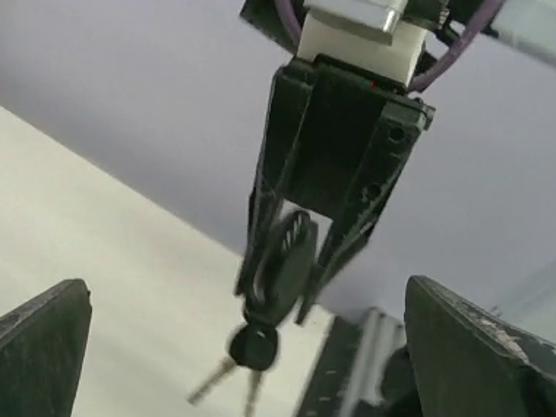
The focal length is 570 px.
The z-distance from the camera to the surface at (483,356) is 9.8 centimeters.
From the lens, the surface at (411,9) is about 24.7 centimeters away.
The surface at (214,180) is at a depth of 82.9 centimeters.
As for the surface at (537,15) and the surface at (224,240), the farther away is the surface at (224,240).
The surface at (24,348) appears at a camera distance of 10.3 centimeters.
